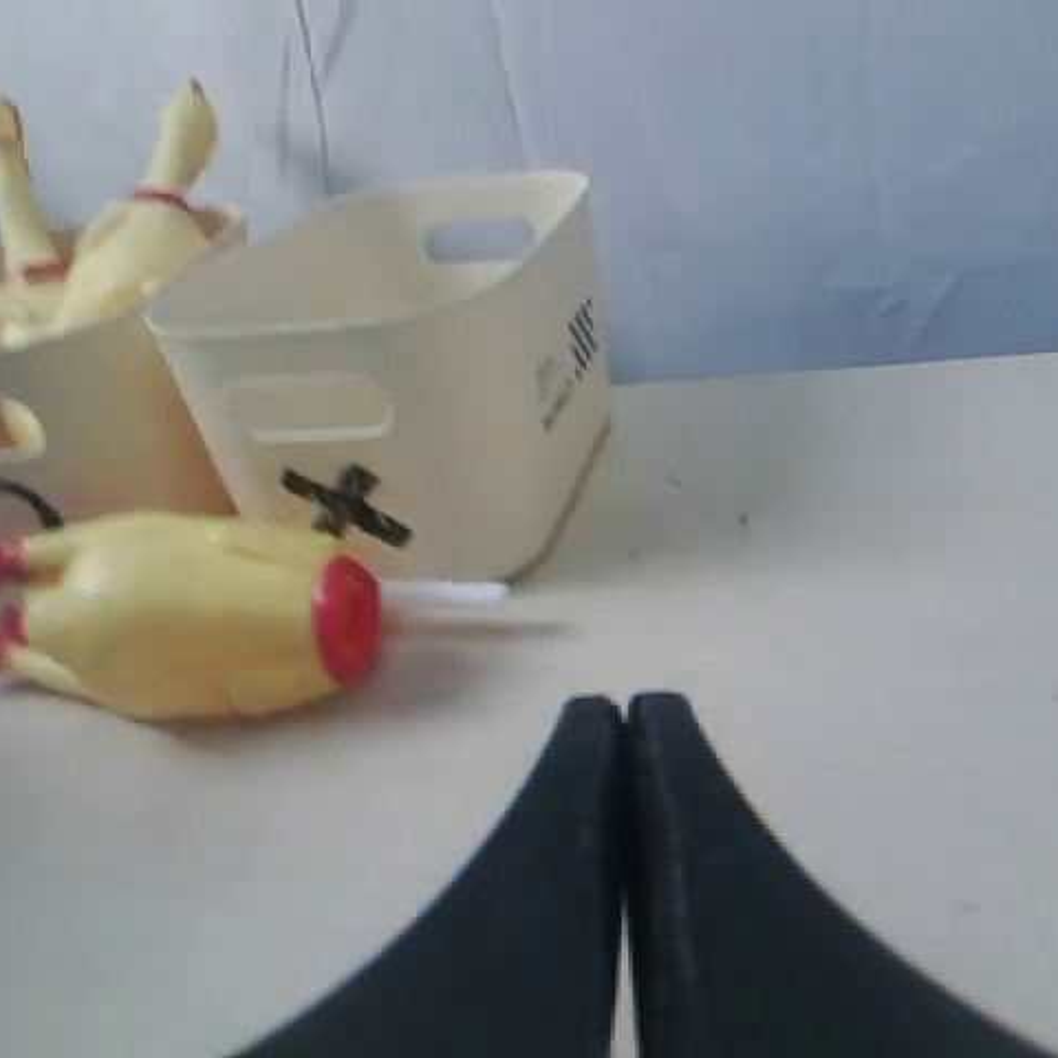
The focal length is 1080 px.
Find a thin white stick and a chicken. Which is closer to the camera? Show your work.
Thin white stick: at (400, 594), depth: about 51.3 cm
Chicken: at (150, 616), depth: about 43.1 cm
Comparison: 43.1 < 51.3
Answer: chicken
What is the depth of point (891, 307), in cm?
79.2
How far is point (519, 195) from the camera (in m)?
0.664
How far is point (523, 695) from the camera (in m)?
0.454
